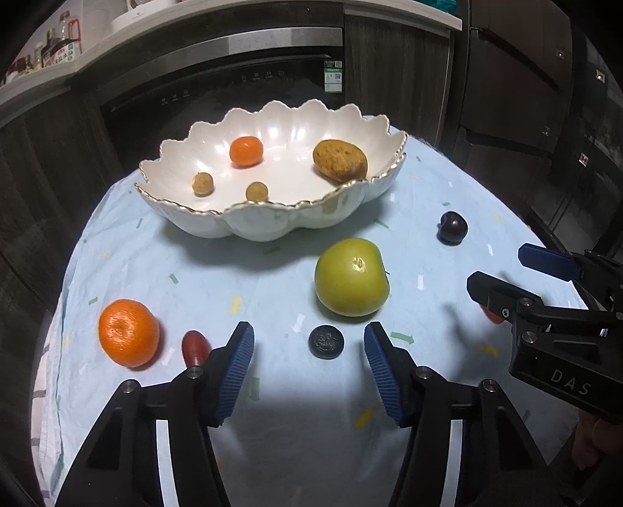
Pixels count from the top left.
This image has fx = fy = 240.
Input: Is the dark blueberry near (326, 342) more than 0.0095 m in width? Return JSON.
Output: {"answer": true}
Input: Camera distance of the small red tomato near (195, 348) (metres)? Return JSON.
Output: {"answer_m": 0.128}
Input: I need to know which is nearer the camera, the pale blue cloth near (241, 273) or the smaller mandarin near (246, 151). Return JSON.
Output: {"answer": "pale blue cloth"}
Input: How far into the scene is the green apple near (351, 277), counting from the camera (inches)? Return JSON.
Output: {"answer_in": 5.0}
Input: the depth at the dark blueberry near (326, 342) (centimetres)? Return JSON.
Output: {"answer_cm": 13.4}
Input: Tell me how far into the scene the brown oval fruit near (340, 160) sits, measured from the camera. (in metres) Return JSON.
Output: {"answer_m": 0.225}
